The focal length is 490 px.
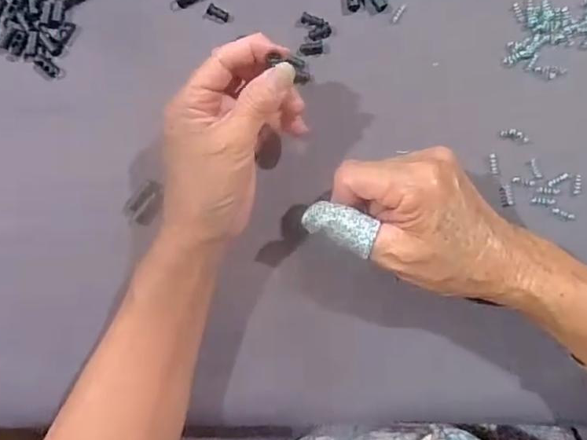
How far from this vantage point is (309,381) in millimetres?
424

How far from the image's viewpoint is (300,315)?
423 mm

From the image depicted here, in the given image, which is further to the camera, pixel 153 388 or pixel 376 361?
pixel 376 361

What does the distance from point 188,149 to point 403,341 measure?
9.89 inches

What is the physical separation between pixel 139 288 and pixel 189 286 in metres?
0.029

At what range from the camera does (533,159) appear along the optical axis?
1.096 feet

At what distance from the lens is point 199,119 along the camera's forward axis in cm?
27.9

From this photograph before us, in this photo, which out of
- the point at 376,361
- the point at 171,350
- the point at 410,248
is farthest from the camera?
the point at 376,361

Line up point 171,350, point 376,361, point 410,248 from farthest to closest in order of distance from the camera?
point 376,361 → point 171,350 → point 410,248

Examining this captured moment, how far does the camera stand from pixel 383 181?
271 mm

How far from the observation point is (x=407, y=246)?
0.276 metres

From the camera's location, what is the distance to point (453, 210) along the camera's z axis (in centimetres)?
26.9

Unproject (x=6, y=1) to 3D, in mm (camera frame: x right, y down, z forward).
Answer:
(-223, -170, 359)

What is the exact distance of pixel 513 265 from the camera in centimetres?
27.7

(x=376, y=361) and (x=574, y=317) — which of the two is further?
(x=376, y=361)

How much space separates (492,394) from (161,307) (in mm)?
267

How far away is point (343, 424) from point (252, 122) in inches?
10.24

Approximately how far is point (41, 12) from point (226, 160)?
0.702ft

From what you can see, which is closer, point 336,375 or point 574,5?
point 574,5

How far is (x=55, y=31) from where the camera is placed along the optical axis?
1.170 feet

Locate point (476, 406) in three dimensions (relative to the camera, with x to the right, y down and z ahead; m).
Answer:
(0.140, 0.140, 0.405)

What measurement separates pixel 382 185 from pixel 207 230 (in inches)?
4.03

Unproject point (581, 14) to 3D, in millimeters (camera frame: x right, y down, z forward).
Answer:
(202, -144, 334)
